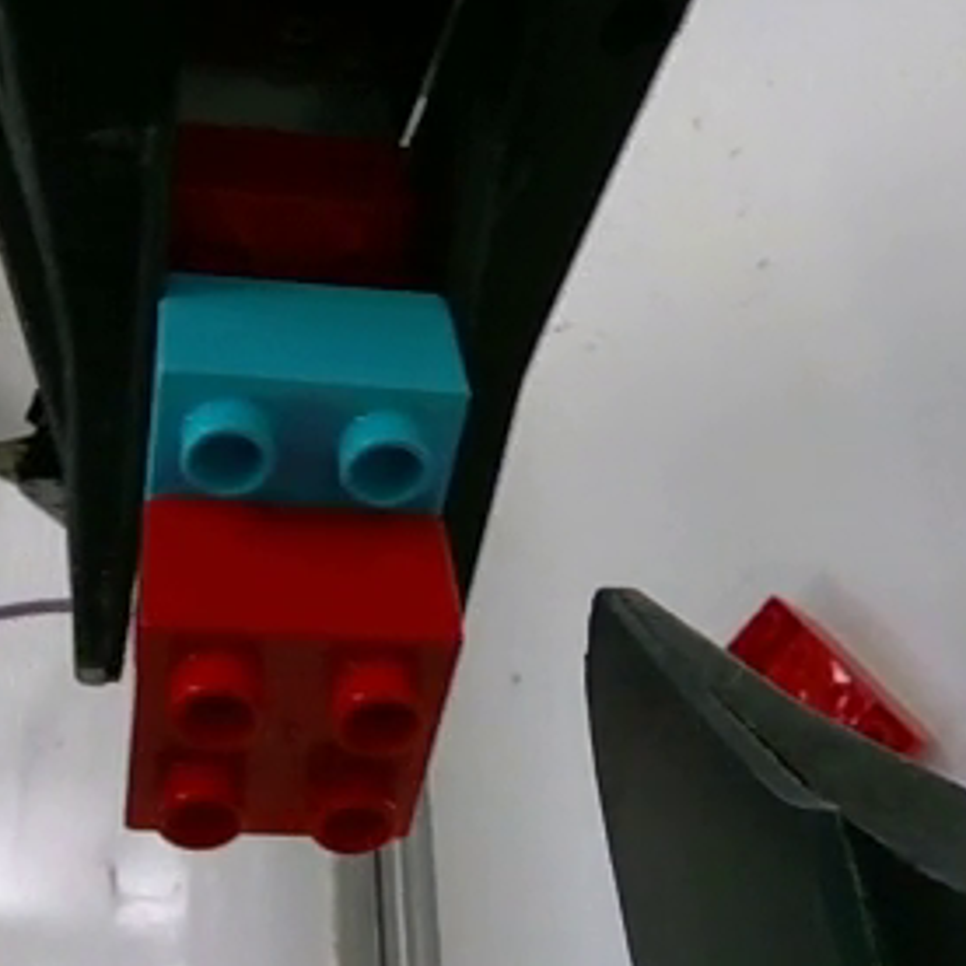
**Question:** To get the red lego at pixel (292,628) onto the teal eight-stud brick at pixel (302,393), is the required image direction down or up?
**Answer:** Up

**Question:** Is the 7 cm opening of the gripper wide enough for the teal eight-stud brick at pixel (302,393)? Reply YES or NO.
**Answer:** YES

**Question:** Does the red lego at pixel (292,628) measure wider than 1.9 cm? Reply YES or NO.
**Answer:** YES

**Question:** Which direction must the red lego at pixel (292,628) be moved, horizontally, to be centred in the photograph?
**Answer:** Right

